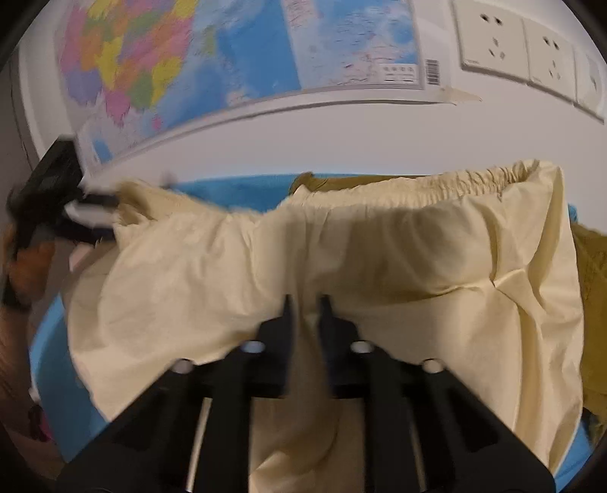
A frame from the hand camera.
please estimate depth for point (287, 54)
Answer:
19.4 cm.
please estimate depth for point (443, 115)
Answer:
18.3 cm.
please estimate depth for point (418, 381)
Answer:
6.4 cm.
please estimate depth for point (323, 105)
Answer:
22.7 cm.
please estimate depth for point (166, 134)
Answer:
32.9 cm.
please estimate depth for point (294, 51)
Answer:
18.8 cm.
